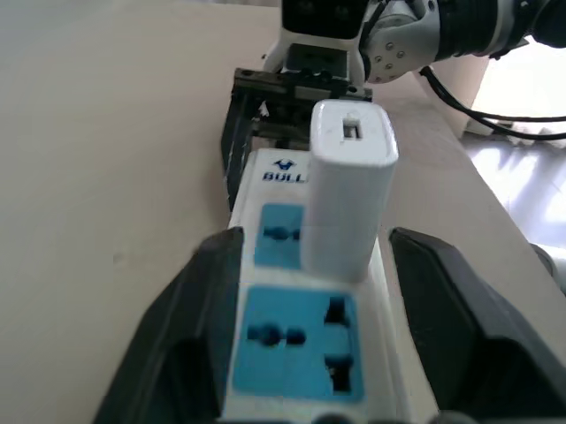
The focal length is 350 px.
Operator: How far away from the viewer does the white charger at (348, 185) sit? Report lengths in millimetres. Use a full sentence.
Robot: Measured from the camera, the white charger at (348, 185) is 96 mm away.
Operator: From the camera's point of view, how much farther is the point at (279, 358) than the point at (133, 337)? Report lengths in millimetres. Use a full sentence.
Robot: In this image, the point at (279, 358) is behind the point at (133, 337) by roughly 32 mm.
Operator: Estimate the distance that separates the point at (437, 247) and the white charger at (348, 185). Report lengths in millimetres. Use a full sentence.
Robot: Measured in 3D, the distance from the point at (437, 247) to the white charger at (348, 185) is 28 mm.
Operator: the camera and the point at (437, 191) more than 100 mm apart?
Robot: Yes.
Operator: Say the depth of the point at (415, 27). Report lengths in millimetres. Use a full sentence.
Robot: Relative to the camera, the point at (415, 27) sits at a depth of 246 mm.
